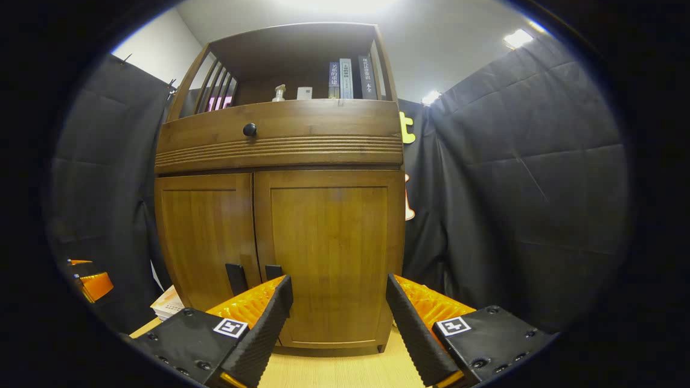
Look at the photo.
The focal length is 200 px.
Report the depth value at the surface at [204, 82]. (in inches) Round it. Its depth is about 14 inches.
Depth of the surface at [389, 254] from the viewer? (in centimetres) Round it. Roughly 31 centimetres from the viewpoint.
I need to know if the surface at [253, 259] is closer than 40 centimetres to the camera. Yes.
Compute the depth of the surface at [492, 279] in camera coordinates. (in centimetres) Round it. Roughly 60 centimetres.
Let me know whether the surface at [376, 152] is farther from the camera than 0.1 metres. Yes.
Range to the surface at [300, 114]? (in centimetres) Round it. The surface at [300, 114] sits about 30 centimetres away.
